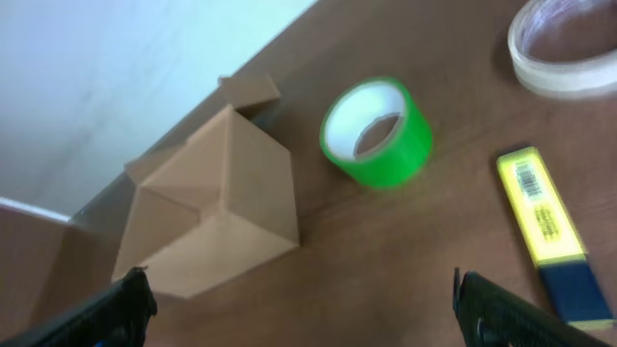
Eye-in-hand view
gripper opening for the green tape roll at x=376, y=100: 78 mm.
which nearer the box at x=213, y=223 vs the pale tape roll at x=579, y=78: The pale tape roll.
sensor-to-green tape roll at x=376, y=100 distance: 305 mm.
